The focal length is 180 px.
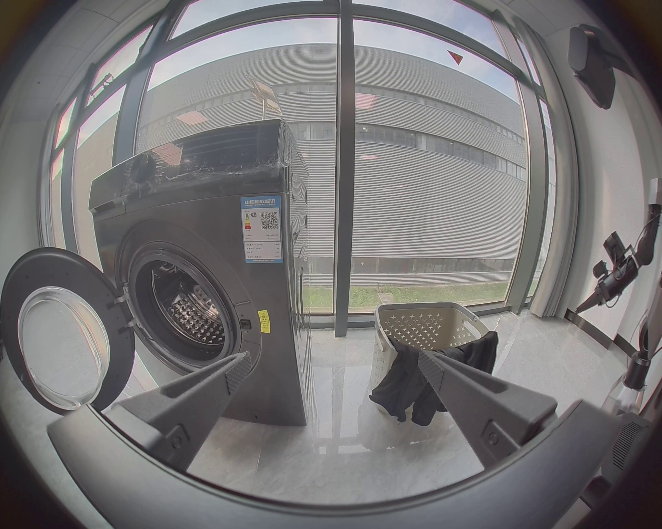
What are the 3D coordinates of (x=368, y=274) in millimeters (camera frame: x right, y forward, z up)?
(218, 1050, -62)

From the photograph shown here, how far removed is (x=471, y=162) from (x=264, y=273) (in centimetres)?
129.5

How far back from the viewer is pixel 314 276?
3.308ft

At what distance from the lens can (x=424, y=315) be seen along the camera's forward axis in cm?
67.6

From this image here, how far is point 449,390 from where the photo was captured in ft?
0.21

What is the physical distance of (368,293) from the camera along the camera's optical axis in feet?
3.57

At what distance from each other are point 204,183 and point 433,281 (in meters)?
1.25

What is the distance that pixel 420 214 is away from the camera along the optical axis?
0.94 meters

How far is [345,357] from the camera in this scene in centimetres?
84.3

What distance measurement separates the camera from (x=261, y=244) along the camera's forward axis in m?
0.29

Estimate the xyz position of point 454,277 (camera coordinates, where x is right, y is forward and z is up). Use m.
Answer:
(0.849, 1.084, -0.090)

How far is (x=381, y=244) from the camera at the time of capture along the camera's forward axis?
39.11 inches

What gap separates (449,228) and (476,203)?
0.27 m

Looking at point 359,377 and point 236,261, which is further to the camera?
point 359,377

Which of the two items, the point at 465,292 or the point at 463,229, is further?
the point at 465,292

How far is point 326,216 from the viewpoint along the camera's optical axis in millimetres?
898

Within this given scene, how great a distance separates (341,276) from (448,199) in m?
0.79

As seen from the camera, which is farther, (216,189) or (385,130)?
(385,130)

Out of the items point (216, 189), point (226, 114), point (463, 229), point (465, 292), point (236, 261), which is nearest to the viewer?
point (216, 189)

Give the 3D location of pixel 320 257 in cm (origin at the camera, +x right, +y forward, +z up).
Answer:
(-5.6, 96.6, 3.7)

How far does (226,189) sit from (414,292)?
115.2cm

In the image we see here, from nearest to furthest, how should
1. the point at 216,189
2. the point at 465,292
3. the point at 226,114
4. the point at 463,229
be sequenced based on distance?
the point at 216,189 < the point at 226,114 < the point at 463,229 < the point at 465,292

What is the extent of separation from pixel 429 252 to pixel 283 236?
996 mm
